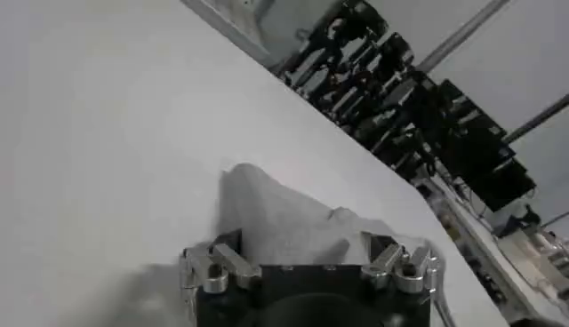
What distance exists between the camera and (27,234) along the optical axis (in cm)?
13.6

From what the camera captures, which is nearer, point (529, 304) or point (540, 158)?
point (529, 304)

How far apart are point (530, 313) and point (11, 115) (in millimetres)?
1546

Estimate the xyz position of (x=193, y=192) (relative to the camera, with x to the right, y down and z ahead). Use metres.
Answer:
(-0.071, 0.019, 0.228)

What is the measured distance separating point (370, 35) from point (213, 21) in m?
0.520

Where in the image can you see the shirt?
(293, 222)

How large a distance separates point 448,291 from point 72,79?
59.0 cm

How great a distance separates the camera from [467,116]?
170.0cm

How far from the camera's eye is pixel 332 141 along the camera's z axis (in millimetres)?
587

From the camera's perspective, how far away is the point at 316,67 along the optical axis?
3.613ft

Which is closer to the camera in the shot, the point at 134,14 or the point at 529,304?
the point at 134,14

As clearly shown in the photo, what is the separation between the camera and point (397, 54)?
3.919ft

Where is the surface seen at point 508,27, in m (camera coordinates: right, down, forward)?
(1.343, -0.842, 1.748)

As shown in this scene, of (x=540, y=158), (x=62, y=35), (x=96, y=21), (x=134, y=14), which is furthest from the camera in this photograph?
(x=540, y=158)

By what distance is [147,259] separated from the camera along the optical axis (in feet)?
0.551

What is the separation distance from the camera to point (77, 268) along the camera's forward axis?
14.1 cm

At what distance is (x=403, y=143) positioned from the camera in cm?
153.4

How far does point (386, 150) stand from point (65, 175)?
1.494m
